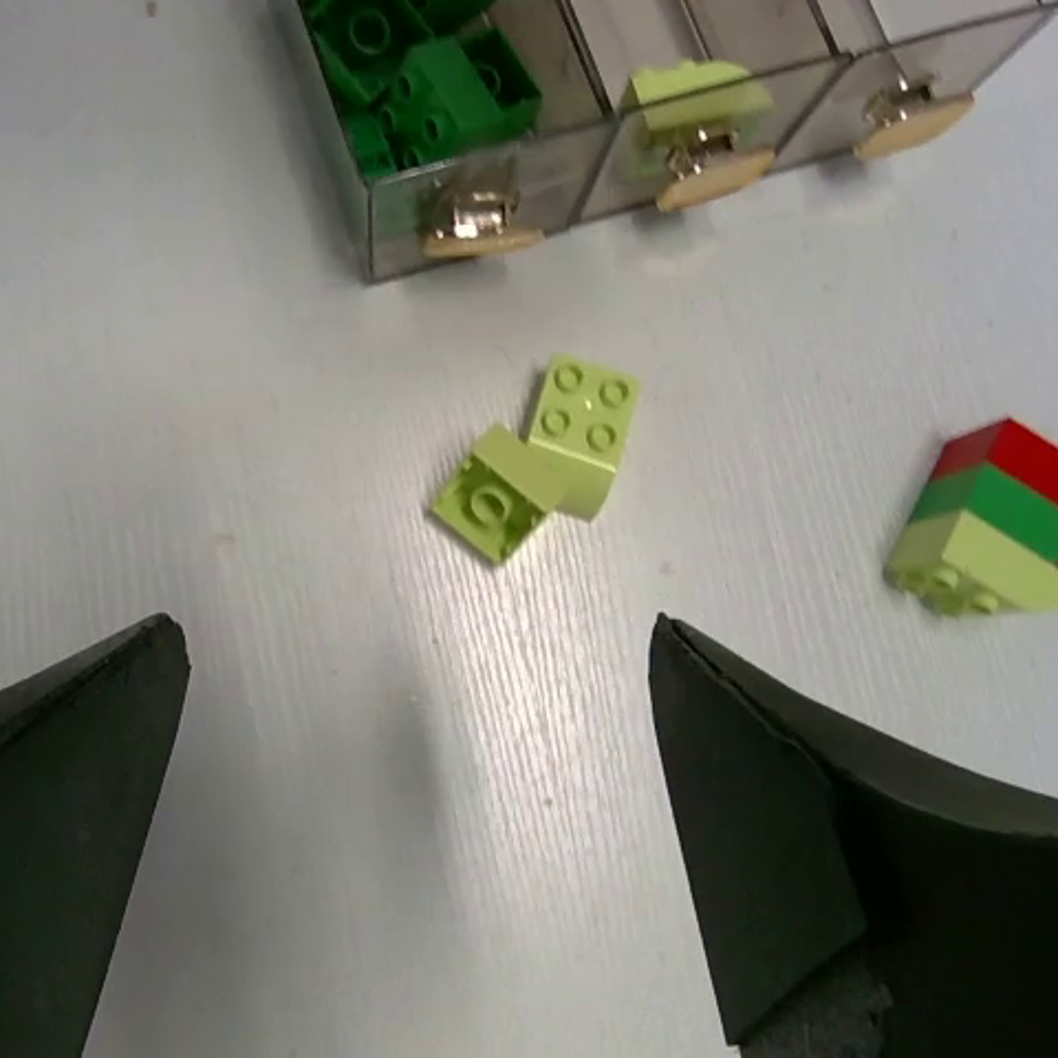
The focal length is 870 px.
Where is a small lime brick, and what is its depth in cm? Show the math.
Location: (587, 406)
Edge pixels: (531, 424), (622, 451)
Apparent size = √((622 − 531)² + (451 − 424)²) = 95 px
Actual size ≈ 3.1 cm
Distance from the camera = focal length × actual size / apparent size = 870 × 3.1 / 95 = 28.4 cm
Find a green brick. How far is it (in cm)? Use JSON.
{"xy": [984, 490], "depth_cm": 28.6}
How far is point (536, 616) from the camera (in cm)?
29.6
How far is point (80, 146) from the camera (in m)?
0.30
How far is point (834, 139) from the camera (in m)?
0.32
